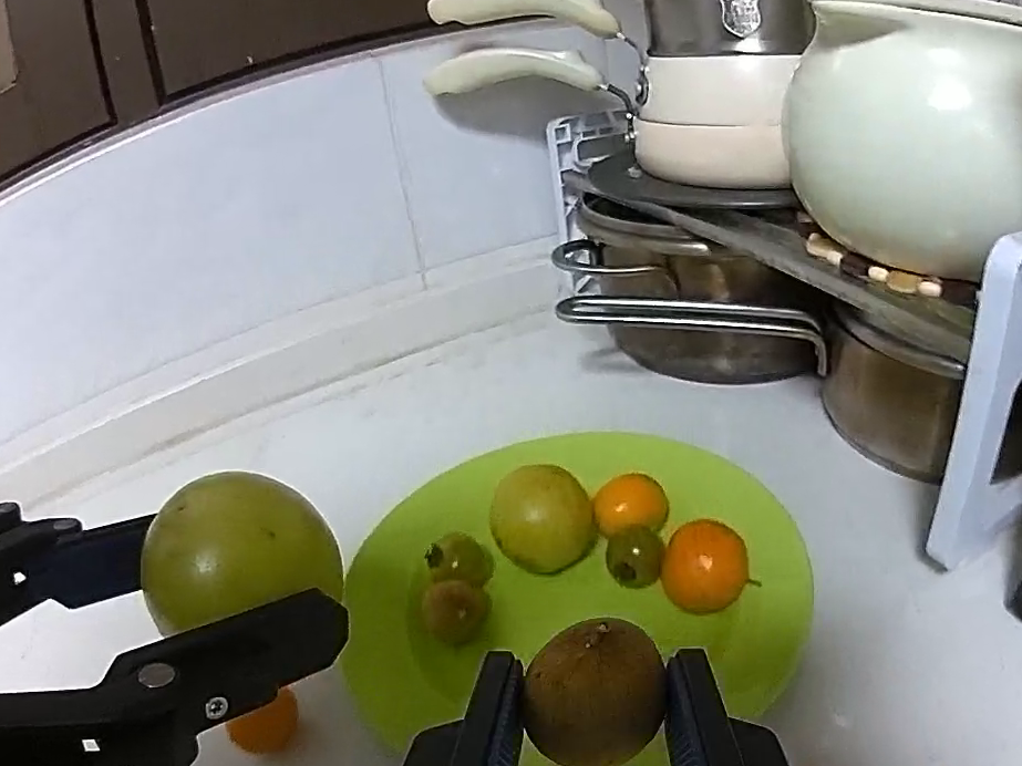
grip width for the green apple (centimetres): 4.8
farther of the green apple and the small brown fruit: green apple
